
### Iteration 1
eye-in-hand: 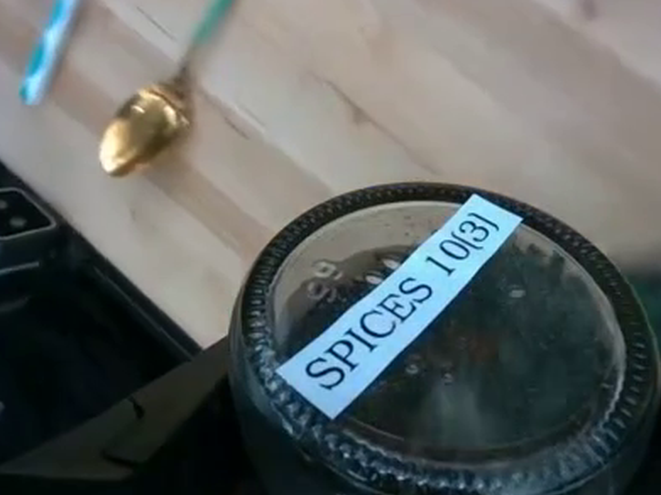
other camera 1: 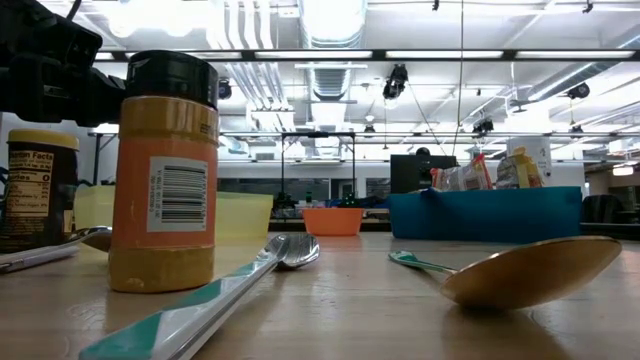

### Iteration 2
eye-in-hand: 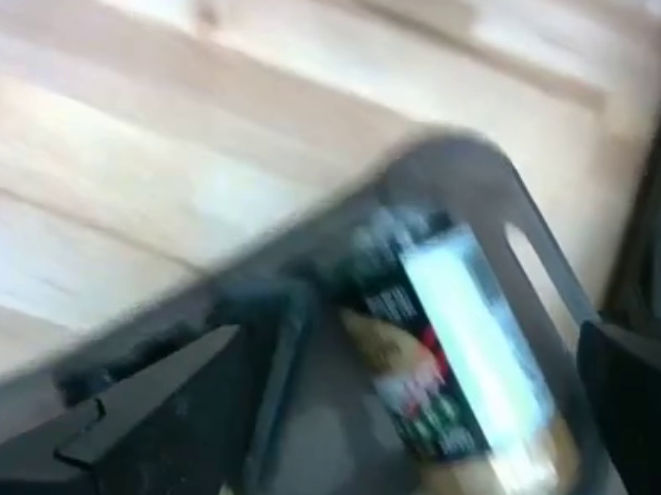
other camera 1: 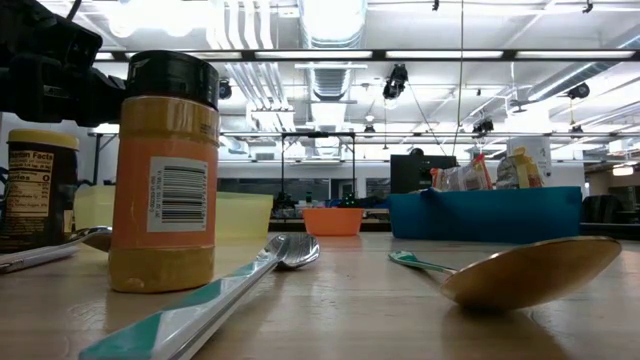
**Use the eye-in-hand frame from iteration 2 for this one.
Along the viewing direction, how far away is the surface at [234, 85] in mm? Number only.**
244

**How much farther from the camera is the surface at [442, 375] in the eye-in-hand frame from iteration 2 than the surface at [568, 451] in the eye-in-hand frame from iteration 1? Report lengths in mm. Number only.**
121

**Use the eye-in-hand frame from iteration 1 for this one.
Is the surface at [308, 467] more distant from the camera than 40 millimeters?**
Yes

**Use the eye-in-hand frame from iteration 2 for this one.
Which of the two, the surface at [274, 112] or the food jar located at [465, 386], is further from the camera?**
surface at [274, 112]

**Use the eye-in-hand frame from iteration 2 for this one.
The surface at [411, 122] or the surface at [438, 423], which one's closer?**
surface at [438, 423]

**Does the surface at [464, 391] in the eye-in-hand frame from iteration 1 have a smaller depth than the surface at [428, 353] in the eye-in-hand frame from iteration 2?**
Yes

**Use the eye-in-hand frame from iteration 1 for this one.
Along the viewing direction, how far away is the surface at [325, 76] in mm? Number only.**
297

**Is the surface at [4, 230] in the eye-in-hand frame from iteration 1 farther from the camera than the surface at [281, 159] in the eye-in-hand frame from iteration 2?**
Yes

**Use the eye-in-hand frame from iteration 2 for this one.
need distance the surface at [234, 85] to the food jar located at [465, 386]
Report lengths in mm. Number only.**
158

